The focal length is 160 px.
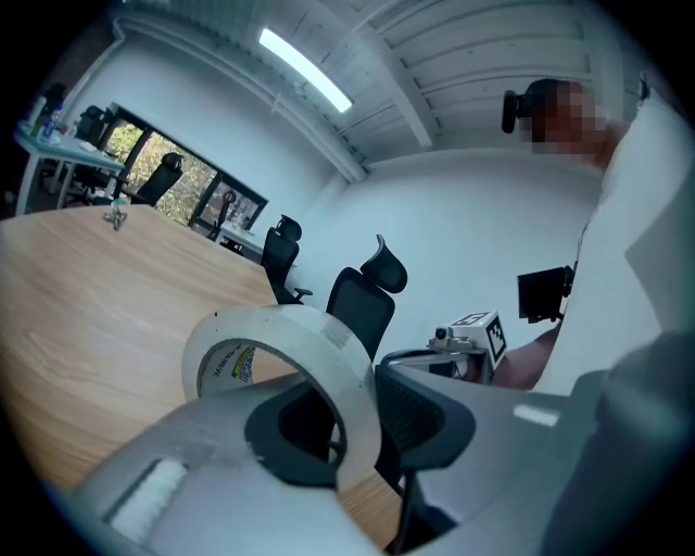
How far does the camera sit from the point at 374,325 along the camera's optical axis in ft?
2.346

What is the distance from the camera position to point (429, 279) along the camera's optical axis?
102.3 cm

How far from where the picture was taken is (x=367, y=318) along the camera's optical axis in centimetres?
64.6

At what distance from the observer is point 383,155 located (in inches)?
82.10

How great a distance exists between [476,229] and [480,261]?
0.803ft

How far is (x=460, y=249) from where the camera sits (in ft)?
3.125

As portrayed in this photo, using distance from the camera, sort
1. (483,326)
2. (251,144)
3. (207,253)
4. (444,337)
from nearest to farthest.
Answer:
(483,326), (444,337), (207,253), (251,144)

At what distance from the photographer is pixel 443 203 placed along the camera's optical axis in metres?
1.170

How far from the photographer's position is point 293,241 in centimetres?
129.2

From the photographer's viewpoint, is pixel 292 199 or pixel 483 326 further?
pixel 292 199

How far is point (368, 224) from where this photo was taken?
167.6cm

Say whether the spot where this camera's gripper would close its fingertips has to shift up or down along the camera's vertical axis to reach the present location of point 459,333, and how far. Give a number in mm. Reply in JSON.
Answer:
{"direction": "down", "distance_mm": 27}

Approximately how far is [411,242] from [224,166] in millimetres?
2809

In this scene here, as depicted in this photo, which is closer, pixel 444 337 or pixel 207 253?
pixel 444 337

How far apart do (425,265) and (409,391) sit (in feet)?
3.761

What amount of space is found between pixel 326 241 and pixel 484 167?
1.869 m

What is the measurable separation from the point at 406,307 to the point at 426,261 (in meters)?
0.361

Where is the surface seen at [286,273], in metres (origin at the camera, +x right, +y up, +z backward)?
(-0.550, 0.059, -1.358)

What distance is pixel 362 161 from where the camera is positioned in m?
2.505

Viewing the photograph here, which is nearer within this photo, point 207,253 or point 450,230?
point 207,253

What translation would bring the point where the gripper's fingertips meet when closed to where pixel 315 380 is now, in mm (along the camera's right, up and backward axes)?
(-22, 11, 48)

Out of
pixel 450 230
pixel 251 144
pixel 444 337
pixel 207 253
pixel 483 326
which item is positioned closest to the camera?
pixel 483 326

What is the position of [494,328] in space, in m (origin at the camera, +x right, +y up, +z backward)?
(0.211, -0.071, -0.188)

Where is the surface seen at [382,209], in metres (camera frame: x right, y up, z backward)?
(0.349, 0.754, -1.641)

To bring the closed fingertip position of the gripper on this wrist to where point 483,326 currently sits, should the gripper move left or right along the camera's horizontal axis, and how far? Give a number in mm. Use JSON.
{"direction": "right", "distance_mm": 171}

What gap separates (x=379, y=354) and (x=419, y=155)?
6.581ft

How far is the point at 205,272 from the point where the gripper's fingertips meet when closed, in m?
0.584
